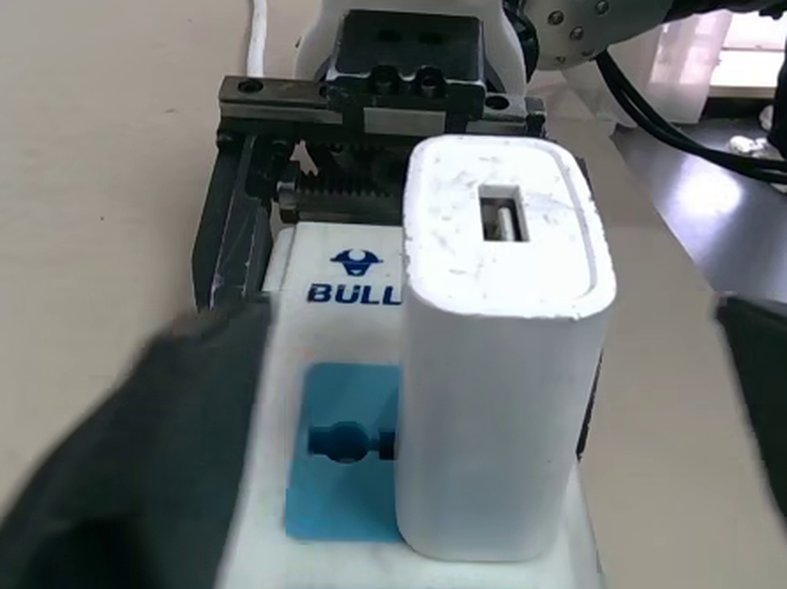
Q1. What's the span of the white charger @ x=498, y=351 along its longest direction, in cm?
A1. 6.4 cm.

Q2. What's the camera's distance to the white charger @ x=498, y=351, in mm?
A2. 81 mm.

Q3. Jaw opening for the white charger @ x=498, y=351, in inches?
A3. 0.9 in.

